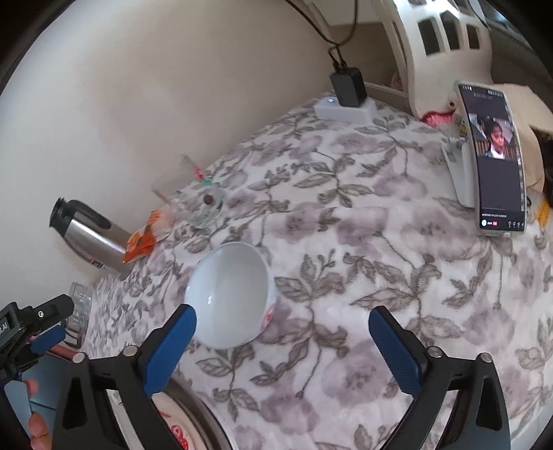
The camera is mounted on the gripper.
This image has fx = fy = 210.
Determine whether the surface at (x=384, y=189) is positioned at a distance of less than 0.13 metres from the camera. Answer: no
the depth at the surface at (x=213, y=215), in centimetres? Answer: 34.8 centimetres
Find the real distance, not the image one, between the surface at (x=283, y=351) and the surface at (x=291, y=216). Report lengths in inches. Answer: 6.4 inches
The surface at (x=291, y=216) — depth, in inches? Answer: 10.7 inches
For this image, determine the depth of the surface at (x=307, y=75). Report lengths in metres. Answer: 0.399 metres
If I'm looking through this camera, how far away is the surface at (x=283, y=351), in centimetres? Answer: 19.8 centimetres
